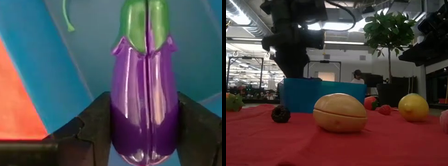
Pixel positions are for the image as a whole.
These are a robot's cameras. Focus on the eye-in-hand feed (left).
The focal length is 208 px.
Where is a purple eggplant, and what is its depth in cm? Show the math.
Location: (146, 93)
Endpoints: (113, 78), (173, 78)
Size in the image = 173 - 113 = 60 px
True size ≈ 2.6 cm
Depth = focal length · true size / size in the image = 208 · 2.6 / 60 = 9.0 cm
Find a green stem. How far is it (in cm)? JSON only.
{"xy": [66, 4], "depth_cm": 15.2}
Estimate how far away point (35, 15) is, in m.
0.131
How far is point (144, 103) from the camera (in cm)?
8.3
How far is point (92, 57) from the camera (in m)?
0.155
